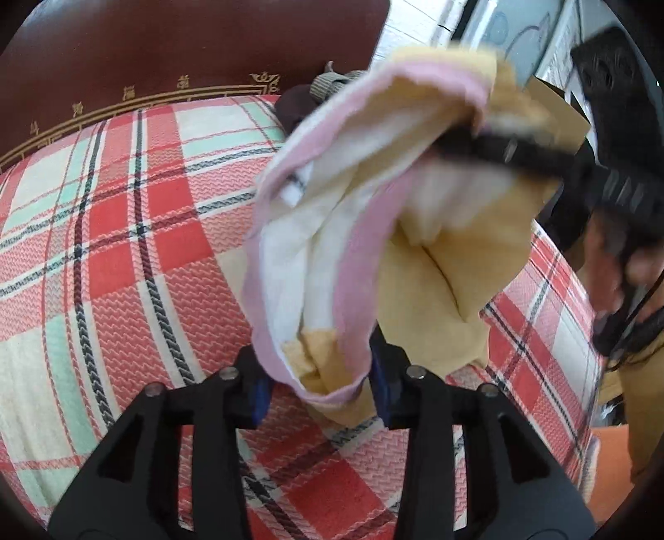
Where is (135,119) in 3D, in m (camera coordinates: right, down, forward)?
(-0.244, -0.188, 0.226)

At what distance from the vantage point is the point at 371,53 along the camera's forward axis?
0.330m

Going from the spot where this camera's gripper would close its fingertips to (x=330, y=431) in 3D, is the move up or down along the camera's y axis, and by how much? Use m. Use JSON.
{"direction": "down", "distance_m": 0.053}

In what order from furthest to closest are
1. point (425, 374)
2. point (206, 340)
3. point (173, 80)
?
point (173, 80) > point (206, 340) > point (425, 374)

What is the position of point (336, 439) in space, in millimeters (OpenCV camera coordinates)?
(8, 92, 110)

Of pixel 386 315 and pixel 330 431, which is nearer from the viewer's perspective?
pixel 330 431

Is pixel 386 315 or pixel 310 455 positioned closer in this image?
pixel 310 455

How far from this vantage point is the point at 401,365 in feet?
0.278

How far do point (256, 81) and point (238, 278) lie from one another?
29.8 cm

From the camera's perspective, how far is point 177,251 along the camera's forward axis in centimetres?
15.4

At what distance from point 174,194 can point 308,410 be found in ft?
0.616

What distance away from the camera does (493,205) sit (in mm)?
106

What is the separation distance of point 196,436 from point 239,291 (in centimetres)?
10.5

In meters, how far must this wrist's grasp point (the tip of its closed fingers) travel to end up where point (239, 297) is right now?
0.053

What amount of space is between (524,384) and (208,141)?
39.5 cm

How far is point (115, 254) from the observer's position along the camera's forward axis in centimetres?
13.6

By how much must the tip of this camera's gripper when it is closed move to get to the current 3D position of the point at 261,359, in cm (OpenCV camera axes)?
(-2.0, -0.2, -5.0)

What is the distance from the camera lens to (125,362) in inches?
3.97

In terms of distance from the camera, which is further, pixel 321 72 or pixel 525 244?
pixel 321 72

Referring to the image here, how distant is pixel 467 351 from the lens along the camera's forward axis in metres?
0.159

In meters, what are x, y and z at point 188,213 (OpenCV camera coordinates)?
(-0.103, -0.038, 0.176)

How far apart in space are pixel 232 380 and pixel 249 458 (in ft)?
0.202

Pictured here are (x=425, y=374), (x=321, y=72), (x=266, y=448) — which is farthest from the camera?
(x=321, y=72)

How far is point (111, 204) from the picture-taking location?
157 mm

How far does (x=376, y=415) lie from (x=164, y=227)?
7.41 inches

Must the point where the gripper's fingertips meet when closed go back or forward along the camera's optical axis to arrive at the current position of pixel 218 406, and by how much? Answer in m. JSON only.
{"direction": "back", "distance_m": 0.071}

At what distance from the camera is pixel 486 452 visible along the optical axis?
42 millimetres
